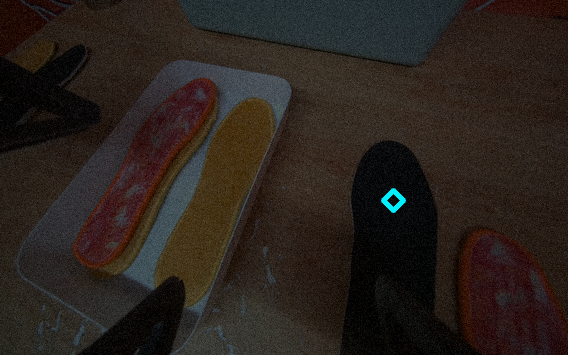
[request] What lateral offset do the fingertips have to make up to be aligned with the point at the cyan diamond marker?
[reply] right: 11.8 cm
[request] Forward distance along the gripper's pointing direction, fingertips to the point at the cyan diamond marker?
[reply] 11.1 cm
